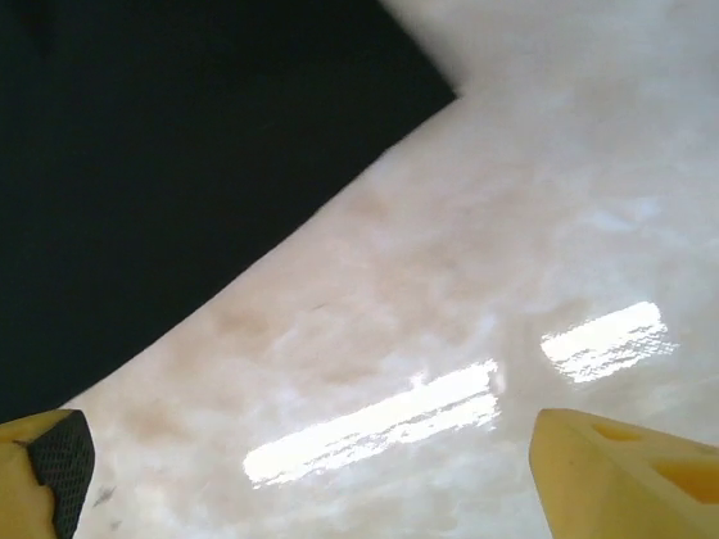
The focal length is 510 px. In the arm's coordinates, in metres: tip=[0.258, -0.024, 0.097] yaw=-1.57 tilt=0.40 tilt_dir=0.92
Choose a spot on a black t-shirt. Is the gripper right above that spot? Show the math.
Black t-shirt: at (91, 123)
Where the gripper would land: (390, 296)
Error right in the picture ~ -0.110 m
Error up in the picture ~ 0.059 m
Picture right, in the arm's axes = (cos(yaw), sin(yaw)) = (cos(-1.57), sin(-1.57)) = (0.001, -1.000)
Picture up, in the arm's axes = (-sin(yaw), cos(yaw)) = (1.000, 0.001)
Move = error right * picture right + error up * picture up = -0.110 * (0.001, -1.000) + 0.059 * (1.000, 0.001) = (0.059, 0.110) m
Target = tip + move = (0.258, -0.024) + (0.059, 0.110) = (0.317, 0.086) m
Length of the move = sqrt(0.059**2 + 0.110**2) = 0.125 m
Lined up (within 0.02 m)? 0.125 >= 0.02, so no
